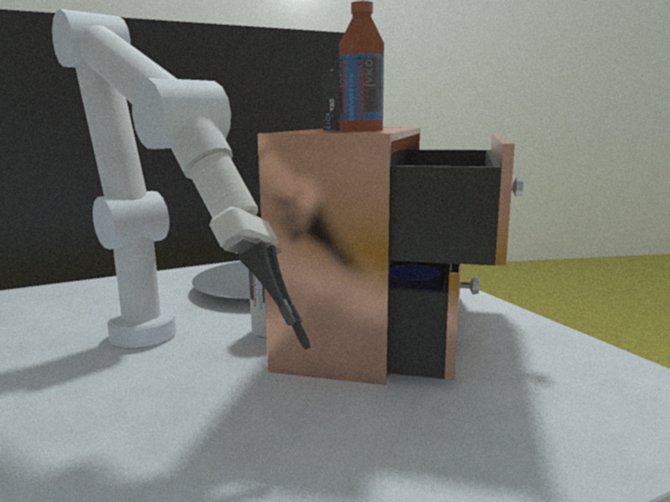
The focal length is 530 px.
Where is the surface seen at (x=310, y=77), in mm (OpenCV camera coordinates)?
(-66, -463, 1406)

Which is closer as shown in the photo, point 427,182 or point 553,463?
point 553,463

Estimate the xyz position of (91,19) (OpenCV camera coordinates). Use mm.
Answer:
(-340, -324, 738)

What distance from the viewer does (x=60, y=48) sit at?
2.464ft

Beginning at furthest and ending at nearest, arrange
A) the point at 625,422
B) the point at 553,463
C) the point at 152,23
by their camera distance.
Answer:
the point at 152,23 > the point at 625,422 > the point at 553,463

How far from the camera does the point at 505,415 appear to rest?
23.60 inches

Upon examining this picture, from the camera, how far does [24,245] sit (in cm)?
119.7

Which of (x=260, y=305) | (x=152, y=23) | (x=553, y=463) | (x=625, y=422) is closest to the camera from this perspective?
(x=553, y=463)

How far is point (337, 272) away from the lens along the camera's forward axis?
649 millimetres

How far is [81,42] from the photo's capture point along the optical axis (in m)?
0.72

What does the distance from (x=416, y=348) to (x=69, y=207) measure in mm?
934

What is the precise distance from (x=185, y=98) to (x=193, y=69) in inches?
30.78

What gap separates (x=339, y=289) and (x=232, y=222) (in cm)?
19.0

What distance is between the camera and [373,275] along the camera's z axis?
0.64 metres

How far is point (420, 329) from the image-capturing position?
65.6cm

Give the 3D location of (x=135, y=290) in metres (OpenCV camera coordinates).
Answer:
(-0.295, 0.059, 0.779)

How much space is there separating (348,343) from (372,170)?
0.22 meters

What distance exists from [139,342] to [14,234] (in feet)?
2.02

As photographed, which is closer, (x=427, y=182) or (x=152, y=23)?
(x=427, y=182)

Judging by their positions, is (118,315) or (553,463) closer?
(553,463)

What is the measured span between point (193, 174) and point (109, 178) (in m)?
0.25

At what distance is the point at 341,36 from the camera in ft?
4.66

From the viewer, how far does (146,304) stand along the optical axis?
31.11 inches
